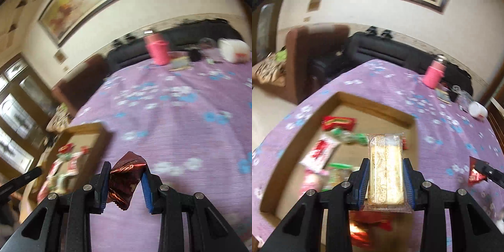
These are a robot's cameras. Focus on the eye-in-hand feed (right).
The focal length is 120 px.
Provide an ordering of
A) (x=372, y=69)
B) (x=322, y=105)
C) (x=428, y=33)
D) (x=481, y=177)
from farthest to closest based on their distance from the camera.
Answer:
(x=428, y=33), (x=372, y=69), (x=322, y=105), (x=481, y=177)

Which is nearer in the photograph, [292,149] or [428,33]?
[292,149]

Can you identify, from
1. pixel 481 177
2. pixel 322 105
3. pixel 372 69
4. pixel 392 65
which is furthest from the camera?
pixel 392 65

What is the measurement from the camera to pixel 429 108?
1.323 ft

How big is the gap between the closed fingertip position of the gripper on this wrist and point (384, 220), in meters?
0.09

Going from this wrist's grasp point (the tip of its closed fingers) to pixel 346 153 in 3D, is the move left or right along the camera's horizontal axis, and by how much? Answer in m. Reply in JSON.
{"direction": "left", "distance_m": 0.066}

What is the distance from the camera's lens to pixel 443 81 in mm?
1294

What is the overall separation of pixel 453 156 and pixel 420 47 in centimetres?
161.8

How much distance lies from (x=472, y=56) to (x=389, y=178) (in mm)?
2009

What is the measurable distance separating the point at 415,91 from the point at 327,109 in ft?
1.23

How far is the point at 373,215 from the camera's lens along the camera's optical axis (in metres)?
0.12

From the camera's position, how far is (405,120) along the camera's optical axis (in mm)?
284

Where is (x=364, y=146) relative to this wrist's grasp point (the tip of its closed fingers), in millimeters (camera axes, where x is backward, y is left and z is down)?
(-99, 34, 0)

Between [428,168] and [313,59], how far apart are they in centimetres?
141.8

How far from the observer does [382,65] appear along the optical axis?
1.880ft

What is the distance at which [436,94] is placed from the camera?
527 millimetres

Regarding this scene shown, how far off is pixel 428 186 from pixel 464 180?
267mm

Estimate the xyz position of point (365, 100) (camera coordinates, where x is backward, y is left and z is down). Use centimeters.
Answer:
(-27.7, 2.9, -6.0)

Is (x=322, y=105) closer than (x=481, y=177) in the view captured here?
No

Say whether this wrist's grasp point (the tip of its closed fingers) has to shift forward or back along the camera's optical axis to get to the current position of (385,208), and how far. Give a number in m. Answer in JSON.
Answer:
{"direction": "back", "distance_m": 0.049}

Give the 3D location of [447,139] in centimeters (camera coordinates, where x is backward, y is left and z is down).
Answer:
(-31.2, -20.7, 4.0)

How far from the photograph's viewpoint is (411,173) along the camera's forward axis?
0.288 feet

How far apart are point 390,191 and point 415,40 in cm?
177.9

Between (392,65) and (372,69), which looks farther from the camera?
(392,65)

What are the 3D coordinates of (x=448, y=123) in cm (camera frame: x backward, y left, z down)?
(-36.8, -24.7, -1.0)

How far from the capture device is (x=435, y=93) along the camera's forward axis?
1.722 ft

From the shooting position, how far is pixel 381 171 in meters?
0.10
